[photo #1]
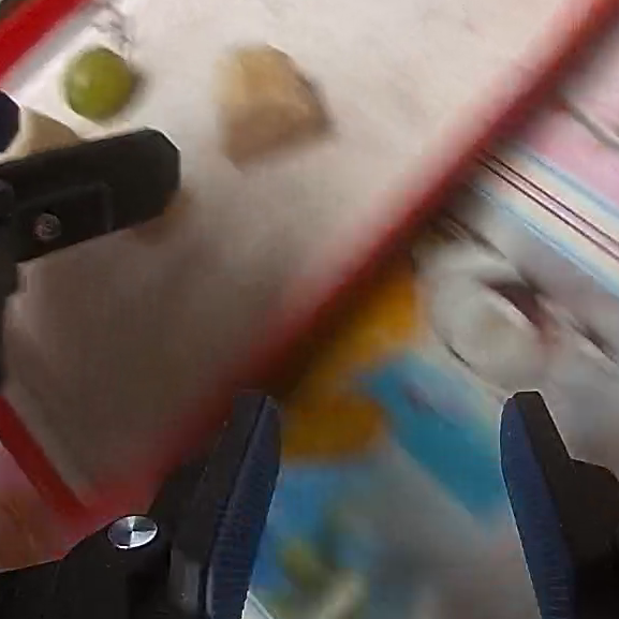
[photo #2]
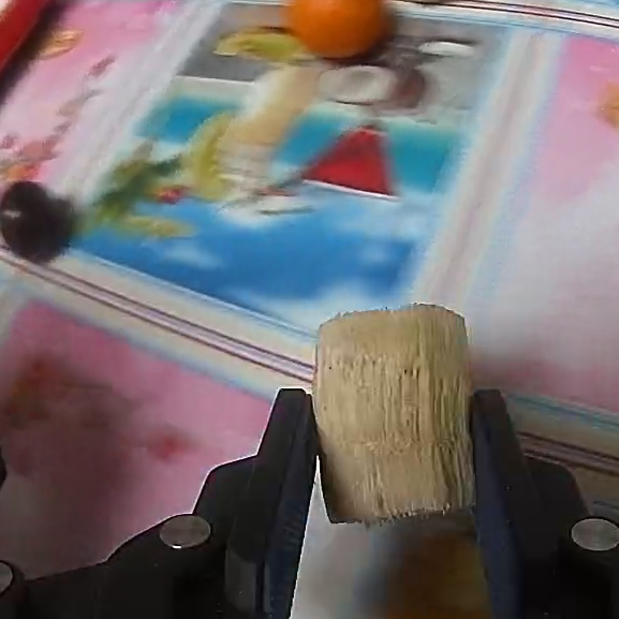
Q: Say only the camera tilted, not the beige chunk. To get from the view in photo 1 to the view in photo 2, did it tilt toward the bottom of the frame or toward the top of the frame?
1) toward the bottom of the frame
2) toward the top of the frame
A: 2)
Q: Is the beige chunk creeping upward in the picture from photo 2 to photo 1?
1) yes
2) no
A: 1)
